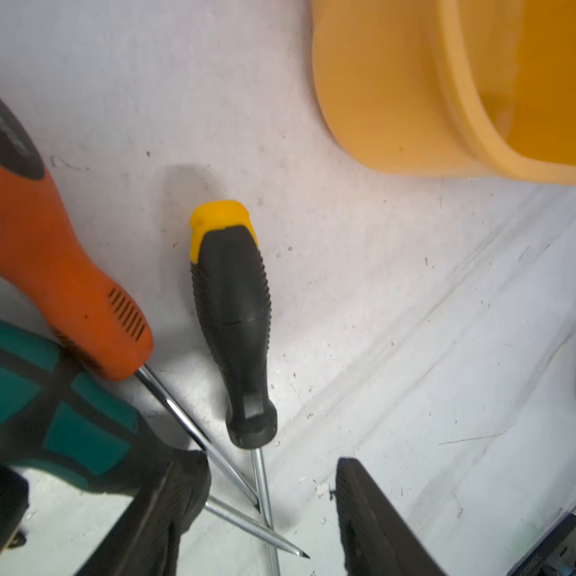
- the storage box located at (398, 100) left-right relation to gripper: right
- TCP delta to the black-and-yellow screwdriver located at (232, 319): left: 0.4 centimetres, up: 3.4 centimetres, forward: 2.5 centimetres
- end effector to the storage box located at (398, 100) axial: 4.9 centimetres
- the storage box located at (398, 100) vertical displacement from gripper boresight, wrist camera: up: 9.1 centimetres
